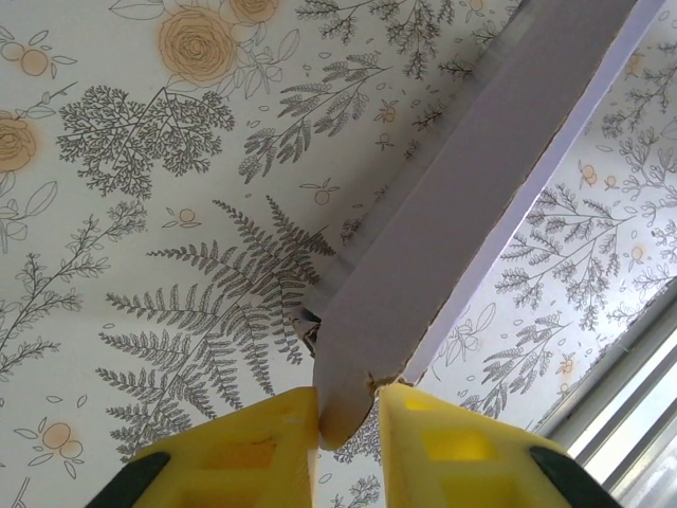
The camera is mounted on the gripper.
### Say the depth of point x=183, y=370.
21.6 centimetres.

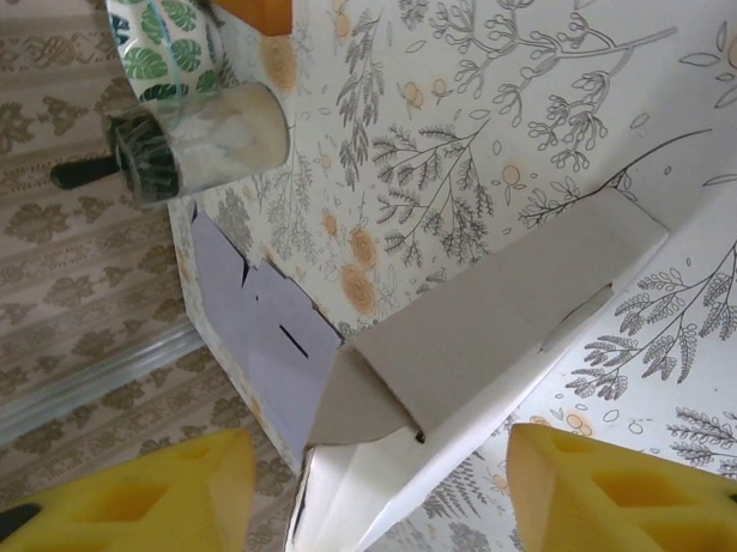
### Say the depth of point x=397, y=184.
27.2 centimetres.

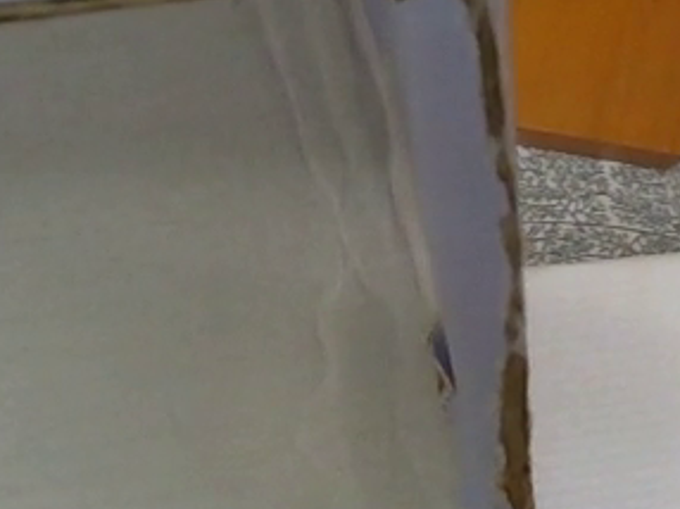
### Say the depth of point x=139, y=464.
24.0 centimetres.

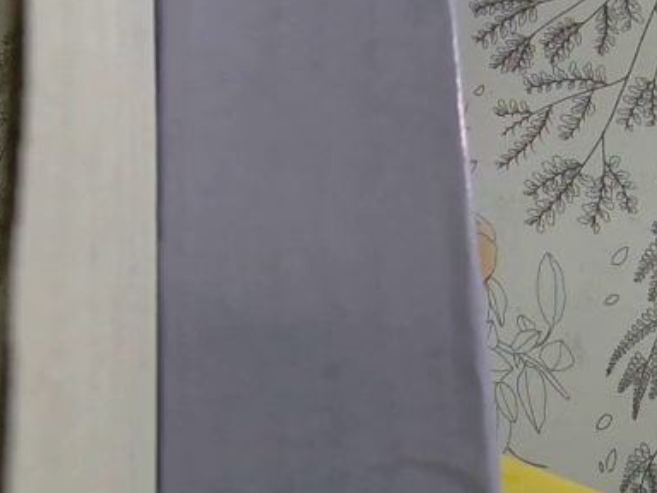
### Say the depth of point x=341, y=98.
6.1 centimetres.

